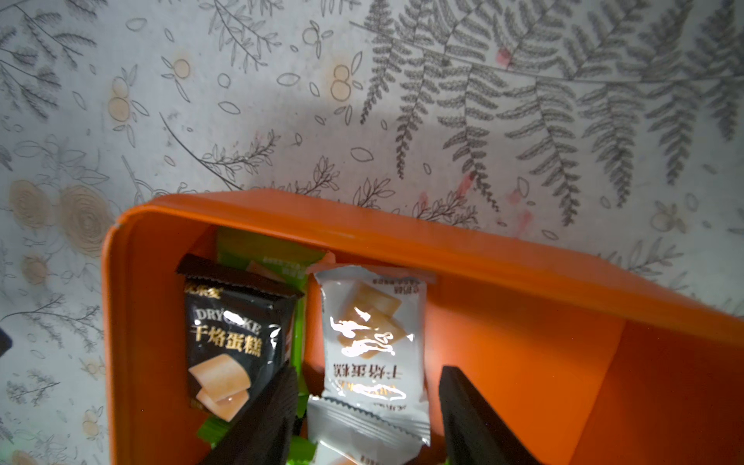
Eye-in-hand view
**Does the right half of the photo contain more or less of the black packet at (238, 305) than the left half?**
Less.

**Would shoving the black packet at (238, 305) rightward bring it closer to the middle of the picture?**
Yes.

